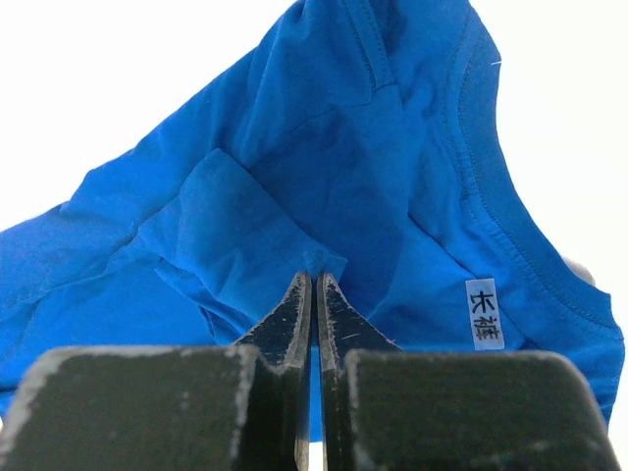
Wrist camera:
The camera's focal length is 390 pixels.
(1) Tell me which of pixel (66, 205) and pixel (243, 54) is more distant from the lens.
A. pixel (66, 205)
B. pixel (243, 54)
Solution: A. pixel (66, 205)
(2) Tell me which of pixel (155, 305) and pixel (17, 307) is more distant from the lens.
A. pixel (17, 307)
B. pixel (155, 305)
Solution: A. pixel (17, 307)
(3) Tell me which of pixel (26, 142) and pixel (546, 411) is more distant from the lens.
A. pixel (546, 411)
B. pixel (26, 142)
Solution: B. pixel (26, 142)
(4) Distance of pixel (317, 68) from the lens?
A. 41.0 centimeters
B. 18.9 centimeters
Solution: B. 18.9 centimeters
